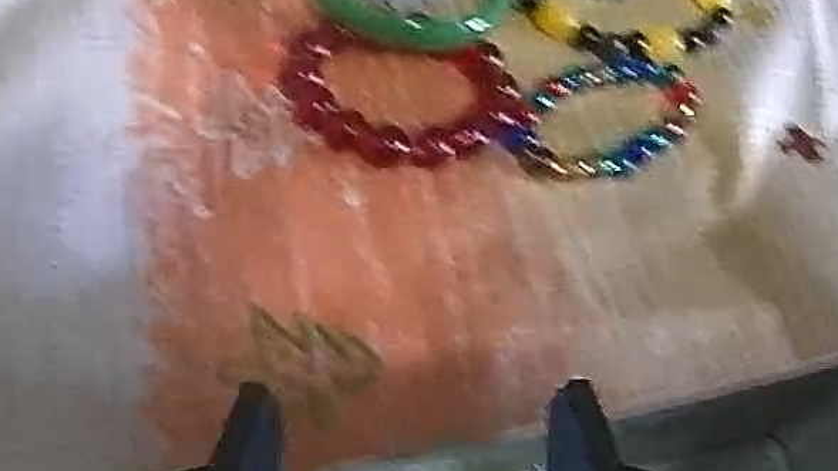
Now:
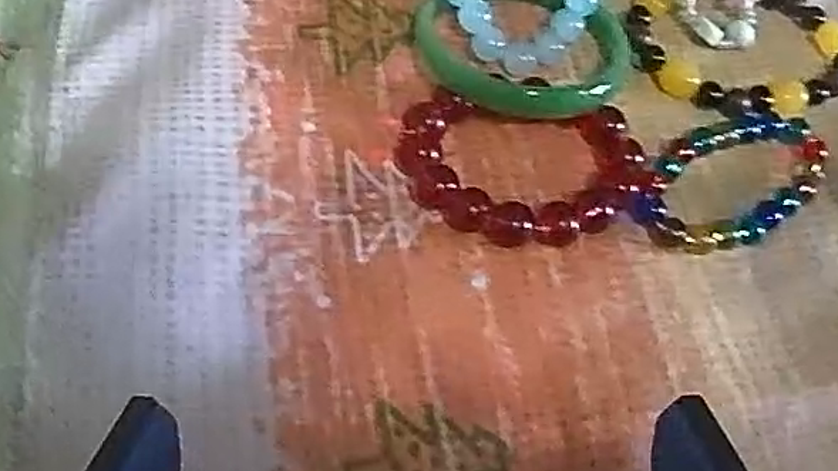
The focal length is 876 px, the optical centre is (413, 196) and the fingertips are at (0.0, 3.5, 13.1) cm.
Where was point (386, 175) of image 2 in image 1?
[268, 96]
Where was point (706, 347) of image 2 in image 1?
[572, 270]
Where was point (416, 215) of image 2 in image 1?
[294, 134]
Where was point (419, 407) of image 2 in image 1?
[290, 314]
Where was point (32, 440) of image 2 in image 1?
out of view
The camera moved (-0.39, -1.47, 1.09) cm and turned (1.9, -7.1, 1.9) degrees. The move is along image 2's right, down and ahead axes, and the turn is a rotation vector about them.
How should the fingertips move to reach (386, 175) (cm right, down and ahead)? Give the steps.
Match in image 1: (268, 96)
Lens distortion: small
Corrected for the turn = (268, 96) rotated by (-1.9, 7.1, -1.9) degrees = (375, 129)
Disparity in y = 129 - 175 = -46 px
Pixels from centre = 129 - 196 = -67 px
Depth = (focal length * move down - pixels from centre * move ahead) / disparity = (876 * (-1.47) - (-67) * 1.09) / (-46) = (-1287.72 - (-73.03)) / (-46) = -1214.69 / (-46) = 26.4 cm
Right of the camera = (x - centre x) * depth / focal length = (386 - 413) * 26.4 / 876 = -0.8 cm
Down from the camera = (y - centre y) * depth / focal length = (175 - 196) * 26.4 / 876 = -0.6 cm
Offset = (right, down, depth) - fingertips = (-0.8, -0.6, 26.4) - (0.0, 3.5, 13.1) = (-0.8, -4.1, 13.3) cm
Between the fingers? no
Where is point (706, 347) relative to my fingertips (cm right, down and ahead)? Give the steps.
Match in image 1: (572, 270)
Lens distortion: too large to triangulate
Estimated depth ≈ 23.5 cm
Right of the camera ≈ 8.3 cm
Down from the camera ≈ 4.3 cm
Offset = (right, down, depth) - fingertips = (8.3, 4.3, 23.5) - (0.0, 3.5, 13.1) = (8.3, 0.8, 10.4) cm
Between the fingers? no
